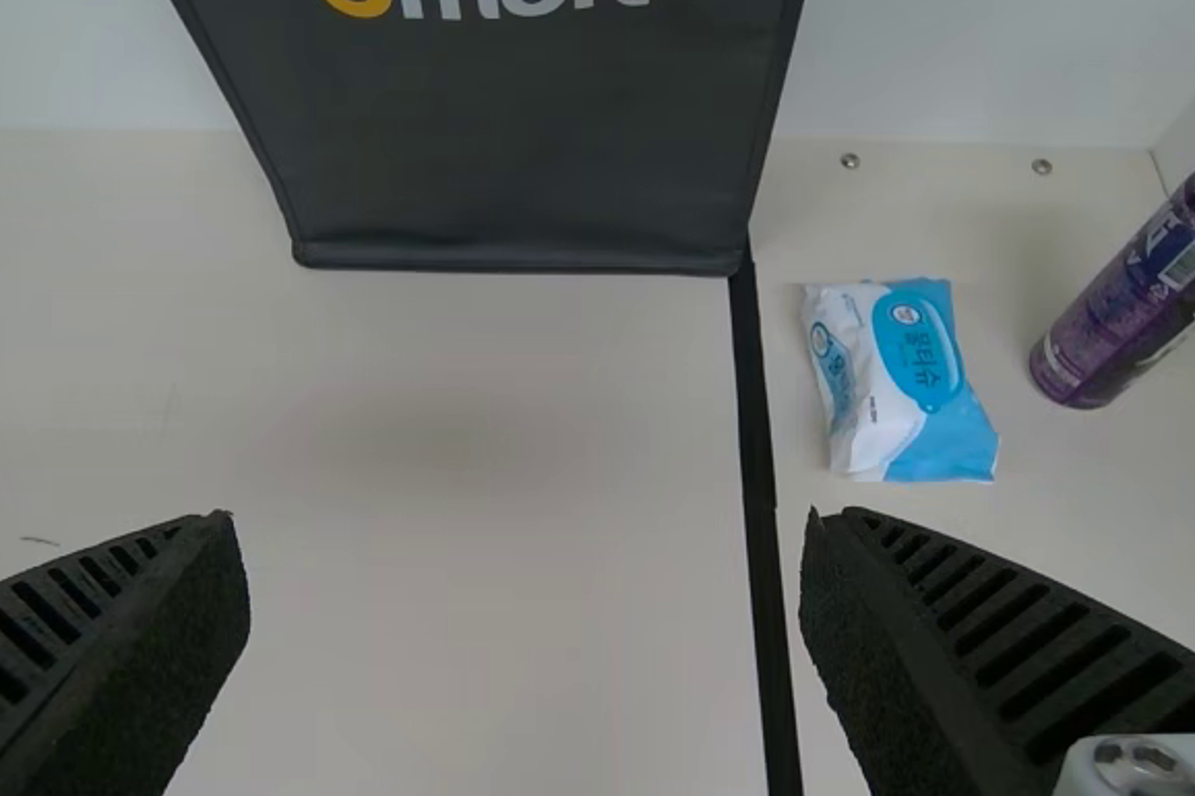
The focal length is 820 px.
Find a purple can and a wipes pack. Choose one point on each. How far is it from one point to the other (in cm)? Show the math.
Purple can: at (1175, 276), depth ≈ 39.8 cm
Wipes pack: at (908, 420), depth ≈ 43.7 cm
Gap in the image plane ≈ 13.6 cm
Depth gap = 43.7 - 39.8 = 3.9 cm
Total distance = √(gap in the image plane² + depth gap²) = √(13.6² + 3.9²) = 14.1 cm
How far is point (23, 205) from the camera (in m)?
0.56
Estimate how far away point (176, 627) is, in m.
0.09
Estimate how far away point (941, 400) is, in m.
0.44
